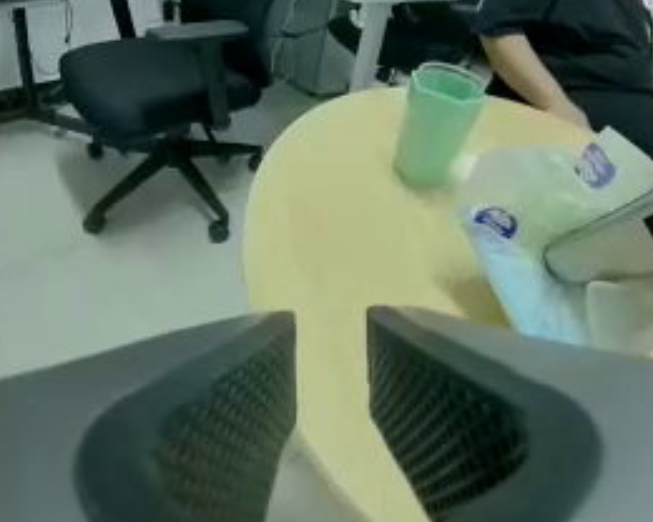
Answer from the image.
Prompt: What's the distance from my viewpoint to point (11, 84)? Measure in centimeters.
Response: 149 centimeters

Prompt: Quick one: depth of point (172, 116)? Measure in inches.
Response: 38 inches

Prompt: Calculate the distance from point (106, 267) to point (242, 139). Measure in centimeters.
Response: 104 centimeters

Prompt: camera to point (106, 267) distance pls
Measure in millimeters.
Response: 1296 millimeters

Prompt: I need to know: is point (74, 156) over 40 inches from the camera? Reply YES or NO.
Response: YES

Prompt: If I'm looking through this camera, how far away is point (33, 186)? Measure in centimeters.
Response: 140 centimeters

